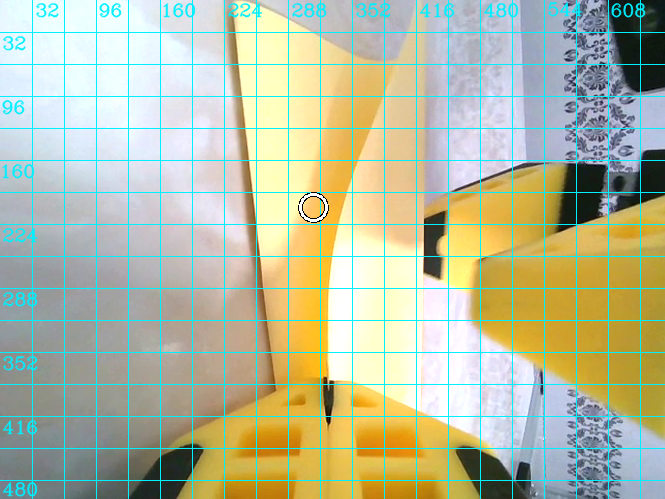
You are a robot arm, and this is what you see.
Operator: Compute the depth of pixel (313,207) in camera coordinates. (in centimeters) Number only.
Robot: 10.5
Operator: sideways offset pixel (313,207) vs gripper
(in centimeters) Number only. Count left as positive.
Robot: 0.4
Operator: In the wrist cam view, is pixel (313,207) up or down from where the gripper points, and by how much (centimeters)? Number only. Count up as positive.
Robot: 3.6
